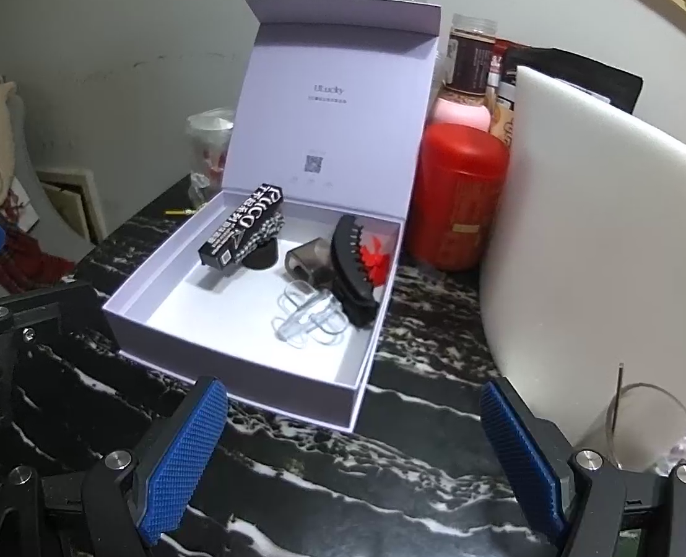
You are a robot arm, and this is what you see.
What is the depth separation between the point at <283, 325> and the point at <100, 6>, the farther of the two in millimetres? Roughly is fine. Number only.
197
how far is the point at <237, 332> from the point at <189, 352> in real life
Give it in millimetres. Roughly is fine. Number only.
77
depth from camera for the point at <256, 186>
Give it in millimetres. Roughly is fine. Number only.
434
